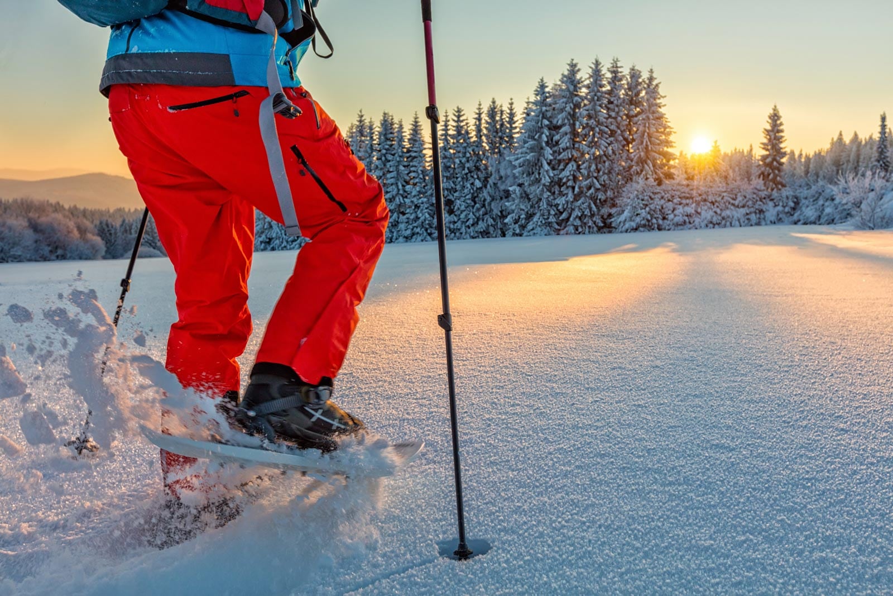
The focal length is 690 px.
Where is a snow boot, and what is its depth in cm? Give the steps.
Position in the image: (294, 409)
Edges: (245, 390), (360, 432)
Apparent size = sqrt((360 - 245)^2 + (432 - 390)^2) = 122 px
Physical size: about 28.7 cm
Depth = focal length * physical size / apparent size = 690 * 28.7 / 122 = 162.3 cm
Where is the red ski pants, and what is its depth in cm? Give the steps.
Position in the image: (219, 224)
Edges: (184, 87), (321, 377)
Apparent size = sqrt((321 - 184)^2 + (377 - 87)^2) = 321 px
Physical size: about 77.5 cm
Depth = focal length * physical size / apparent size = 690 * 77.5 / 321 = 166.6 cm
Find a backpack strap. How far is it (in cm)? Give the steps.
Position in the image: (272, 134)
Edges: (266, 13), (288, 234)
Apparent size = sqrt((288 - 266)^2 + (234 - 13)^2) = 222 px
Physical size: about 50.4 cm
Depth = focal length * physical size / apparent size = 690 * 50.4 / 222 = 156.6 cm
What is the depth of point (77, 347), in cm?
162.5
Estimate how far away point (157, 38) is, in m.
1.569
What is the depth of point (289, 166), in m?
1.591
